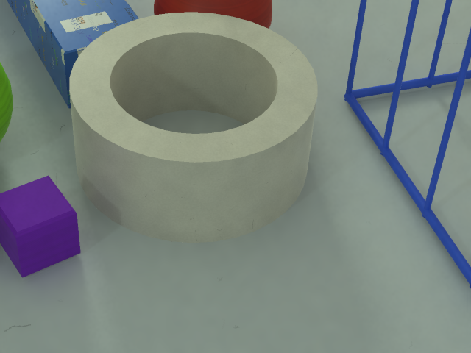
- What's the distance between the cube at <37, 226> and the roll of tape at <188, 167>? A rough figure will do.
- 7cm
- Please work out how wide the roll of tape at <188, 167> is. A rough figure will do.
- 11cm
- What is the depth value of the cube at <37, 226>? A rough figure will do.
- 38cm
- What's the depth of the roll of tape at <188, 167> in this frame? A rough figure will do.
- 38cm
